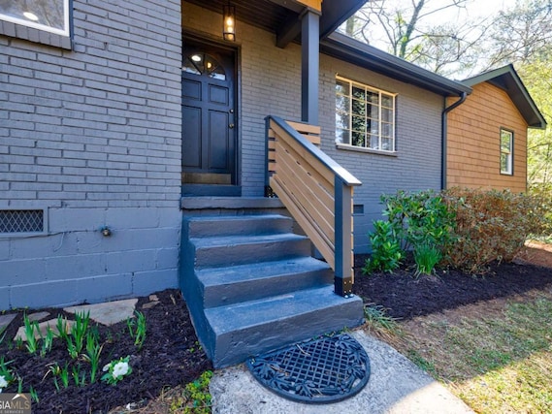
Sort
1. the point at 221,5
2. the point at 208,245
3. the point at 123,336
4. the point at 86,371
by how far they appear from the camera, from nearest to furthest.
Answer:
the point at 86,371 < the point at 123,336 < the point at 208,245 < the point at 221,5

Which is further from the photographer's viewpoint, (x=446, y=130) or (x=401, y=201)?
(x=446, y=130)

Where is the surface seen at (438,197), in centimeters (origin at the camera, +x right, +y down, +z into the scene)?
(222, -13, 379)

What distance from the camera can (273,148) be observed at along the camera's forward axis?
3333 millimetres

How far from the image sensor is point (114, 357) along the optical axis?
173cm

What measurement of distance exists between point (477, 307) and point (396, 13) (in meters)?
12.5

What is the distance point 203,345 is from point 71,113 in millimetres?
2141

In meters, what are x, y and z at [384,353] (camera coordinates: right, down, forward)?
(0.75, 1.00, 1.91)

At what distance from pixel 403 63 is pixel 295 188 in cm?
401

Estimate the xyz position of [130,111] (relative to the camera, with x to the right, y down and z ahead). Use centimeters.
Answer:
(-132, -86, 256)

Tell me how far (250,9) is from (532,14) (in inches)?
504

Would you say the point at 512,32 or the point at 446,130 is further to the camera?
the point at 512,32

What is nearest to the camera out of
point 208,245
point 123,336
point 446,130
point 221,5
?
point 123,336

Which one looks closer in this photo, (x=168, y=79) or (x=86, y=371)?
(x=86, y=371)

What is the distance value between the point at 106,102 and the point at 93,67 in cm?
29

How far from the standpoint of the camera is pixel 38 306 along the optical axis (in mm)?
2262

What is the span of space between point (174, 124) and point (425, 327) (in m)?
2.93

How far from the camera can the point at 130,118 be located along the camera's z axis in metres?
2.56

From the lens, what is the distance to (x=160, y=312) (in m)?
2.31

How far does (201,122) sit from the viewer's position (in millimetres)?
3830

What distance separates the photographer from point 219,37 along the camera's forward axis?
12.4 feet

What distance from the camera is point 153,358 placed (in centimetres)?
175

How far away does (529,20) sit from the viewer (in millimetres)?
10436
